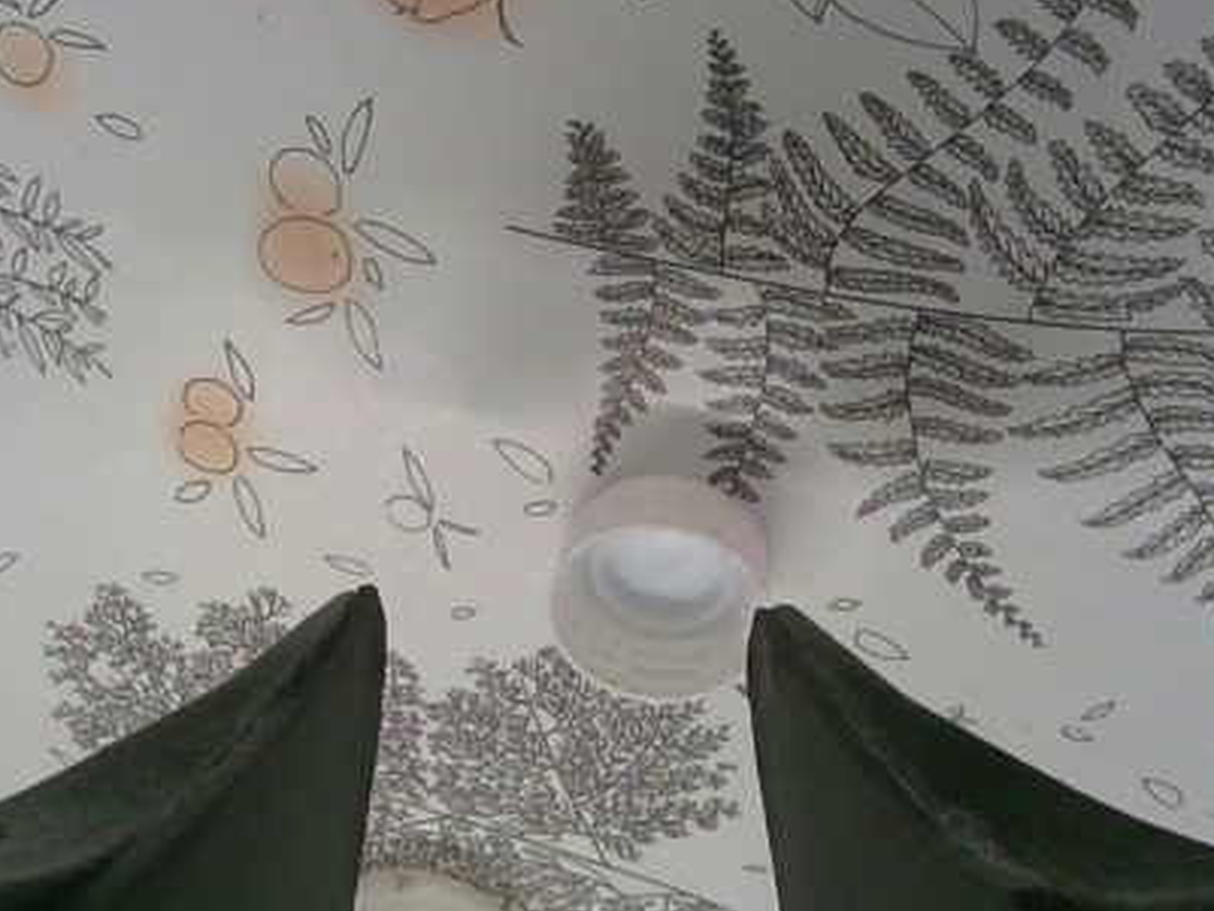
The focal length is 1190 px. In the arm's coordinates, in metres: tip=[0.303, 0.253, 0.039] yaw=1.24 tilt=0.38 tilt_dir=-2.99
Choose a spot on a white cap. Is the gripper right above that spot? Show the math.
White cap: at (658, 588)
Spot straight below the gripper: (595, 528)
Gap right in the image ≈ 0.008 m
Gap up in the image ≈ -0.012 m
Image right, in the arm's axes = (cos(yaw), sin(yaw)) = (cos(1.24), sin(1.24)) = (0.325, 0.946)
Image up, in the arm's axes = (-sin(yaw), cos(yaw)) = (-0.946, 0.325)
Move = gap right × image right + gap up × image up = 0.008 × (0.325, 0.946) + (-0.012) × (-0.946, 0.325) = (0.014, 0.004) m
Target = tip + move = (0.303, 0.253) + (0.014, 0.004) = (0.317, 0.257) m
Length of the move = √(0.014² + 0.004²) = 0.015 m
Lined up (within 0.02 m)? 0.015 < 0.02, so yes
